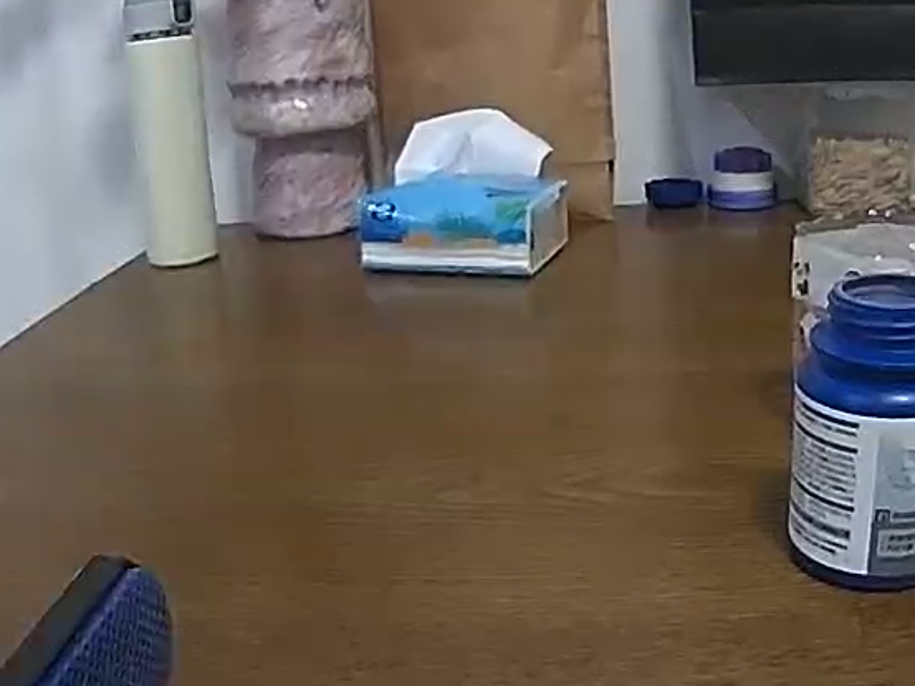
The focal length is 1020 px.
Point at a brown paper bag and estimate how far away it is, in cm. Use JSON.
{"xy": [480, 12], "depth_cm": 86.9}
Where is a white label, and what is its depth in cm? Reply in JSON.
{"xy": [874, 490], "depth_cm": 31.4}
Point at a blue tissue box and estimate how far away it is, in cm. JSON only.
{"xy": [452, 222], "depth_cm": 71.5}
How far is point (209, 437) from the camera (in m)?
0.465
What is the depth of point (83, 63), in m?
0.927
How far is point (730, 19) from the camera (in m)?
0.810
